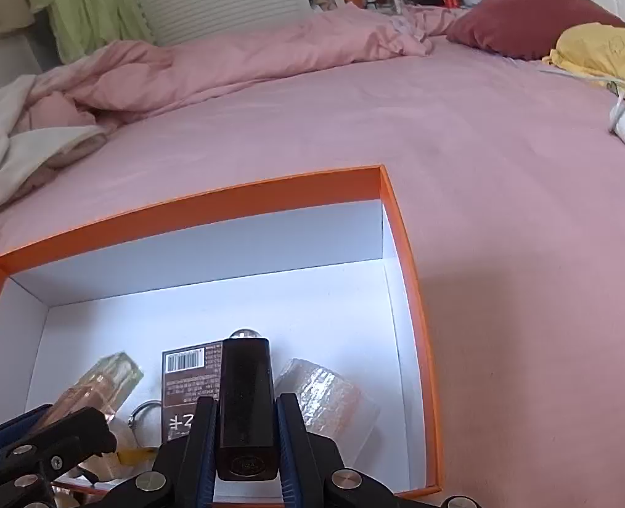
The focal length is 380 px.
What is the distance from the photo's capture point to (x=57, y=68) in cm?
82.8

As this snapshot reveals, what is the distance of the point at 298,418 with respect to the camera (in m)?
0.099

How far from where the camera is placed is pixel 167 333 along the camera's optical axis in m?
0.204

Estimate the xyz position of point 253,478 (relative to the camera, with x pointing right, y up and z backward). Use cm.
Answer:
(-1.6, -6.6, -9.7)

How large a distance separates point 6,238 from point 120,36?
40.30 inches

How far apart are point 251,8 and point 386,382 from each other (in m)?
1.526

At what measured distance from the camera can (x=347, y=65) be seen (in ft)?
2.750

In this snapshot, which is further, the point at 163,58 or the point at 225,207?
the point at 163,58

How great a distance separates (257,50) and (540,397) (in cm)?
96.3

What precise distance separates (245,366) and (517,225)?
22.1 cm

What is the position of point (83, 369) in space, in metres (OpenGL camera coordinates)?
(-0.140, -0.069, -0.194)

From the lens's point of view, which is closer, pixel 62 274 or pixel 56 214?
pixel 62 274

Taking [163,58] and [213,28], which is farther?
[213,28]

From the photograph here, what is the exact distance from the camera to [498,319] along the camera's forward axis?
0.187 metres

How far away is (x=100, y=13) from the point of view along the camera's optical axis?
101.8 cm

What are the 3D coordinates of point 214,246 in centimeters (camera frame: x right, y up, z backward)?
(-5.4, 0.4, -20.5)

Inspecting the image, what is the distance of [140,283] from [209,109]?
0.640m

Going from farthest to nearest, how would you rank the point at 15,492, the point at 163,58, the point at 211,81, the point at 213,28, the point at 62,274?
the point at 213,28 → the point at 163,58 → the point at 211,81 → the point at 62,274 → the point at 15,492

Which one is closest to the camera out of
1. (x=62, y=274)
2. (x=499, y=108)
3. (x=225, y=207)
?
(x=225, y=207)

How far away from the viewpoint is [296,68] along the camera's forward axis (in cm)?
84.7

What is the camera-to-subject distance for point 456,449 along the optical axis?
0.452 ft

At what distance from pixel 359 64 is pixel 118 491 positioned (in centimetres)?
92.4

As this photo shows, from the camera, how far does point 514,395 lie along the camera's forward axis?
5.94 inches
